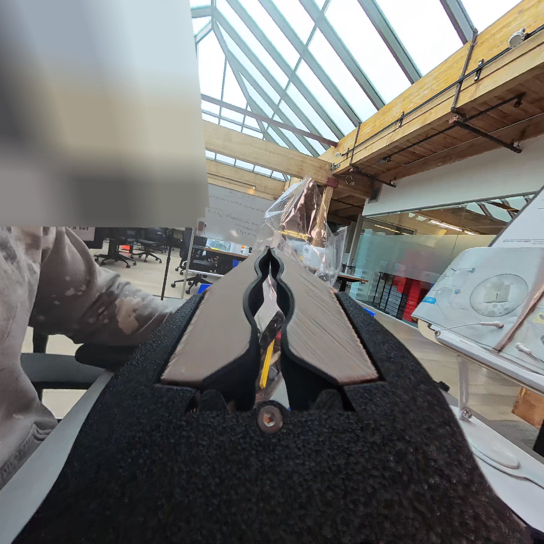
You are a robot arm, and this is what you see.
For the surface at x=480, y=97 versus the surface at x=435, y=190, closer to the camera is the surface at x=480, y=97.
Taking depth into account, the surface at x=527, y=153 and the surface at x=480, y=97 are 1.31 m apart.
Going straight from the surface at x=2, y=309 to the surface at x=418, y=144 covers 5.70 m.
